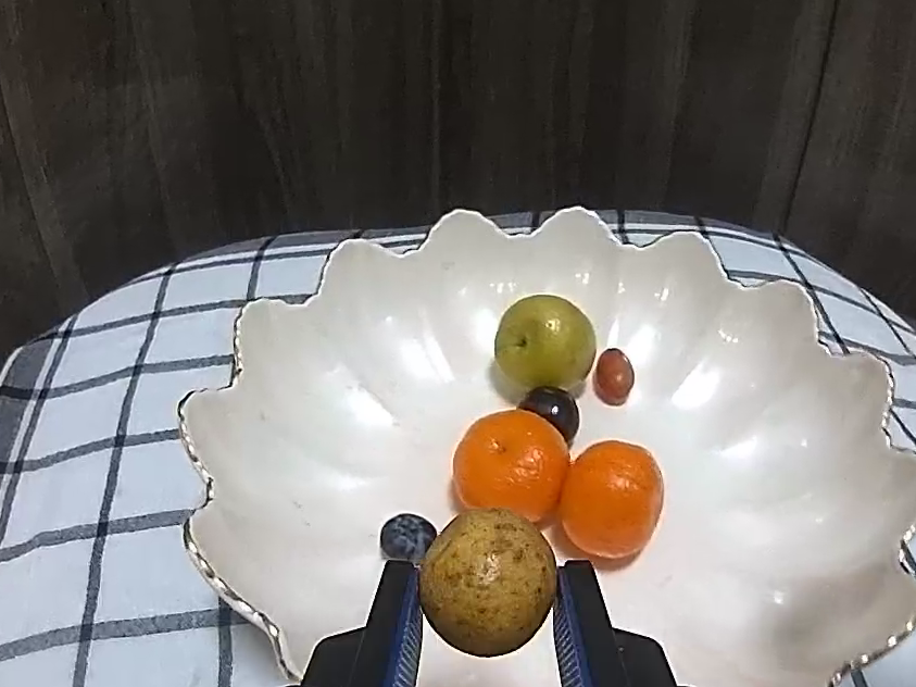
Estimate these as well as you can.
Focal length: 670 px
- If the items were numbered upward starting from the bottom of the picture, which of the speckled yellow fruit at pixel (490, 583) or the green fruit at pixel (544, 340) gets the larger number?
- the green fruit
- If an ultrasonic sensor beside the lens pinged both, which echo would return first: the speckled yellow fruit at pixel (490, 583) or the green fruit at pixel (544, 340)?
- the speckled yellow fruit
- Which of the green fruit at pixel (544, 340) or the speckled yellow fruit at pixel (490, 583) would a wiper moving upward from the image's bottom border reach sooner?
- the speckled yellow fruit
